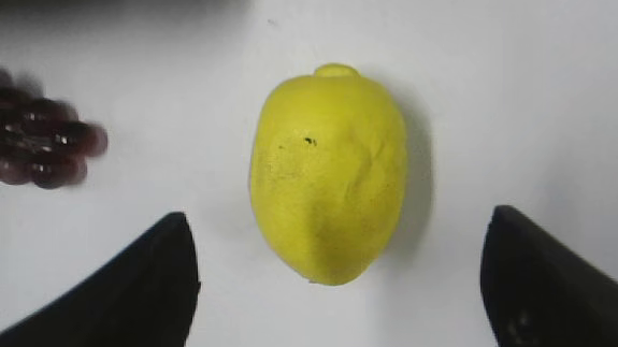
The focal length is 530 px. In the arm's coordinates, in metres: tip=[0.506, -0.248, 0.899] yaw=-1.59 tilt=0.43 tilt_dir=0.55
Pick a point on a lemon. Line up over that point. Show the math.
Lemon: at (329, 175)
Spot straight below the gripper: (378, 207)
Gap right in the picture ≈ -0.015 m
Gap up in the picture ≈ 0.012 m
Picture right, in the arm's axes = (cos(yaw), sin(yaw)) = (cos(-1.59), sin(-1.59)) = (-0.019, -1.000)
Picture up, in the arm's axes = (-sin(yaw), cos(yaw)) = (1.000, -0.019)
Move = gap right × picture right + gap up × picture up = -0.015 × (-0.019, -1.000) + 0.012 × (1.000, -0.019) = (0.012, 0.015) m
Target = tip + move = (0.506, -0.248) + (0.012, 0.015) = (0.518, -0.233) m
Length of the move = √(0.012² + 0.015²) = 0.019 m
Lined up to begin with (within 0.02 m)? 0.019 < 0.02, so yes
